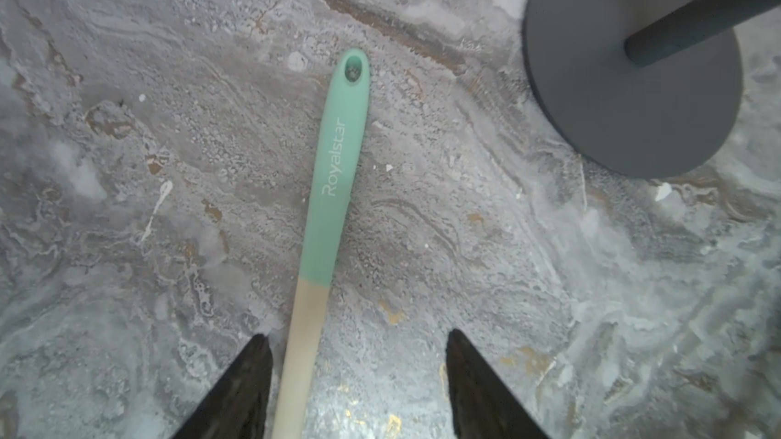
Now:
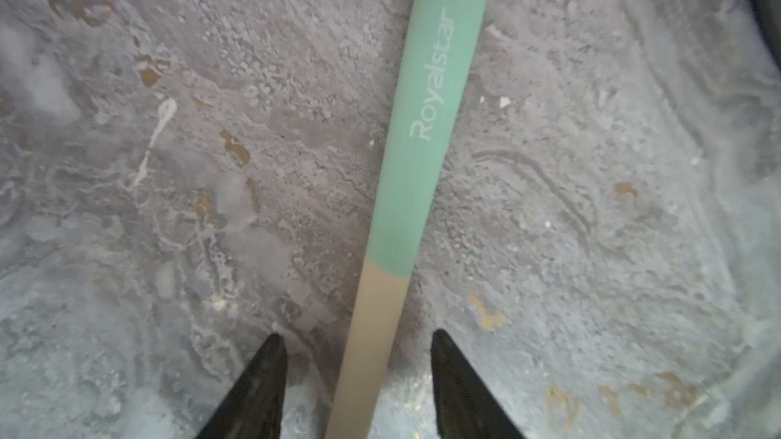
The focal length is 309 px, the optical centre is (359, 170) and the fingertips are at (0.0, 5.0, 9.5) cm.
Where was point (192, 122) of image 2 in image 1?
[182, 195]
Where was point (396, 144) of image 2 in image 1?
[314, 200]
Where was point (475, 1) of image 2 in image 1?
[358, 112]
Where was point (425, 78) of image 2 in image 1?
[329, 158]
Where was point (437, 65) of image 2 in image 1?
[336, 150]
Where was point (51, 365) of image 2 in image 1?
[72, 379]
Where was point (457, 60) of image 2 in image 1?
[349, 147]
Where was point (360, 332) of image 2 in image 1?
[297, 328]
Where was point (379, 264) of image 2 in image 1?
[308, 278]
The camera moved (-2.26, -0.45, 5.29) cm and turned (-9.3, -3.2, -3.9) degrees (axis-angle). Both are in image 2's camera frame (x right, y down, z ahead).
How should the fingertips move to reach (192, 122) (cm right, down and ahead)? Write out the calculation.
Same point in image 1: (182, 195)
Lens distortion: small
Without the rotation = (182, 195) rotated by (9.3, 3.2, 3.9) degrees = (204, 134)
Disparity in x = 204 − 192 = 12 px
Pixels from centre = 204 − 359 = -155 px
Depth = (focal length × move right − pixels from centre × move ahead) / disparity = (309 × (-2.26) − (-155) × 5.29) / 12 = (-698.34 − (-819.95)) / 12 = 121.61 / 12 = 10.1 cm
Right of the camera = (x − centre x) × depth / focal length = (192 − 359) × 10.1 / 309 = -5.5 cm
Down from the camera = (y − centre y) × depth / focal length = (122 − 170) × 10.1 / 309 = -1.6 cm
Offset = (right, down, depth) − fingertips = (-5.5, -1.6, 10.1) − (0.0, 5.0, 9.5) = (-5.5, -6.6, 0.6) cm
Between the fingers? no
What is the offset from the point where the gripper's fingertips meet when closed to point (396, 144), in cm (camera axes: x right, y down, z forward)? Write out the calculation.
Same point in image 1: (314, 200)
Lens distortion: small
Without the rotation = (314, 200) rotated by (9.3, 3.2, 3.9) degrees = (331, 147)
Disparity in x = 331 − 396 = -65 px
Pixels from centre = 331 − 359 = -28 px
Depth = (focal length × move right − pixels from centre × move ahead) / disparity = (309 × (-2.26) − (-28) × 5.29) / (-65) = (-698.34 − (-148.12)) / (-65) = -550.22 / (-65) = 8.5 cm
Right of the camera = (x − centre x) × depth / focal length = (396 − 359) × 8.5 / 309 = 1.0 cm
Down from the camera = (y − centre y) × depth / focal length = (144 − 170) × 8.5 / 309 = -0.7 cm
Offset = (right, down, depth) − fingertips = (1.0, -0.7, 8.5) − (0.0, 5.0, 9.5) = (1.0, -5.7, -1.0) cm
Between the fingers? no
